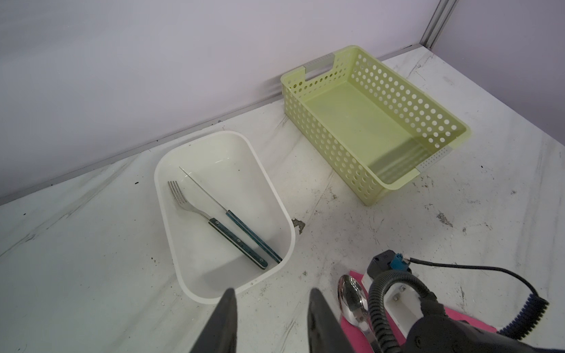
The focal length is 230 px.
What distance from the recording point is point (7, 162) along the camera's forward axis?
385 mm

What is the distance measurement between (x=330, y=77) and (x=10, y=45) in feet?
1.753

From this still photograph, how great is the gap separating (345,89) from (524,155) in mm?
381

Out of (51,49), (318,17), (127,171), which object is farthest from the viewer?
(318,17)

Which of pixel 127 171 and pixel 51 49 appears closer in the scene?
pixel 51 49

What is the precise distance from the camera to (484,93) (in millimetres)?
574

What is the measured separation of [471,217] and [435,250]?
9.9cm

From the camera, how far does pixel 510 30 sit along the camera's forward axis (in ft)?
1.777

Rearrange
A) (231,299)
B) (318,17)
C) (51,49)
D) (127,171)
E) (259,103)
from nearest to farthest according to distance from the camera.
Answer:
(231,299) < (51,49) < (127,171) < (318,17) < (259,103)

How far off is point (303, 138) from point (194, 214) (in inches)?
10.14

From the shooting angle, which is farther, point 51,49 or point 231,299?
point 51,49

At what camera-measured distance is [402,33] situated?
25.30 inches

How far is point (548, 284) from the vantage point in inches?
14.21

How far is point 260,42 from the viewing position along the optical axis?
45.6cm

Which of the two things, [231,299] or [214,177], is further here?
[214,177]

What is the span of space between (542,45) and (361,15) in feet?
1.262

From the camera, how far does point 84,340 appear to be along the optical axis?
1.009 feet

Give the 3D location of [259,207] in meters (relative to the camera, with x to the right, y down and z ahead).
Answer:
(-0.041, 0.051, 0.405)

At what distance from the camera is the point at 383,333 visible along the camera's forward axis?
0.145 m

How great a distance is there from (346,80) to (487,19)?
1.198 ft

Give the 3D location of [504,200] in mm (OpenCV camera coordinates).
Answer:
(400, 39, 430)

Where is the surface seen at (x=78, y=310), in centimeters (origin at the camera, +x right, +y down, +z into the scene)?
(-29.4, 18.1, 32.4)

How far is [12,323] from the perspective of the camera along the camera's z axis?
31.4 cm
